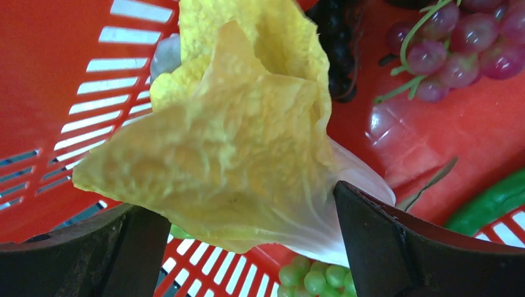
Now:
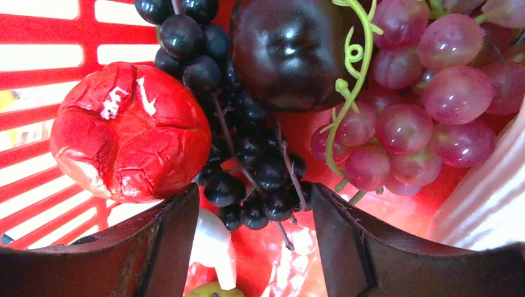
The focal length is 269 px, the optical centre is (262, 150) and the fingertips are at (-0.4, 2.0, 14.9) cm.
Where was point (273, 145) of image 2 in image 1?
[343, 37]
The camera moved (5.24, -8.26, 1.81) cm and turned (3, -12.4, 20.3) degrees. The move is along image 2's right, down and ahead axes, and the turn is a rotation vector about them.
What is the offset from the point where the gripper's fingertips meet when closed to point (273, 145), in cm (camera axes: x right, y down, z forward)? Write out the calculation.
Match in image 1: (343, 37)
Lens distortion: small
Corrected for the turn = (343, 37) rotated by (-3, 12.4, -20.3) degrees = (362, 13)
Parallax in y = 13 - 145 = -132 px
Pixels from centre = 13 - 150 = -137 px
Depth = (focal length * move down - pixels from centre * move ahead) / parallax = (269 * (-8.26) - (-137) * 1.81) / (-132) = (-2221.94 - (-247.97)) / (-132) = -1973.97 / (-132) = 15.0 cm
Right of the camera = (x - centre x) * depth / focal length = (273 - 262) * 15.0 / 269 = 0.6 cm
Down from the camera = (y - centre y) * depth / focal length = (145 - 150) * 15.0 / 269 = -0.3 cm
Offset = (right, down, depth) - fingertips = (0.6, -0.3, 15.0) - (-0.4, 2.0, 14.9) = (1.0, -2.3, 0.1) cm
Between the fingers? no
